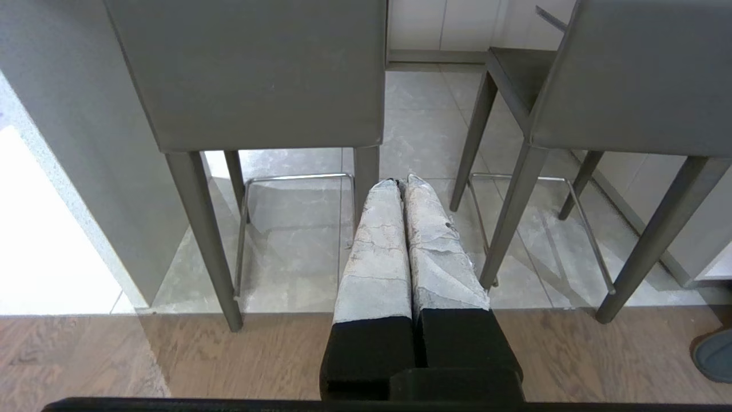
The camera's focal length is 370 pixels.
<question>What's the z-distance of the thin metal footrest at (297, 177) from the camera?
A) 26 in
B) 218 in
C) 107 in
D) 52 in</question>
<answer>D</answer>
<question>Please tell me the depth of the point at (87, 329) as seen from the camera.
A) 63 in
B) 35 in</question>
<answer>B</answer>
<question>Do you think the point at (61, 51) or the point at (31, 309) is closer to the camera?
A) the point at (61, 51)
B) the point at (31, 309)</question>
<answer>A</answer>
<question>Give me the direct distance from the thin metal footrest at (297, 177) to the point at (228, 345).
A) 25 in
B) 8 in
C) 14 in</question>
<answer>A</answer>
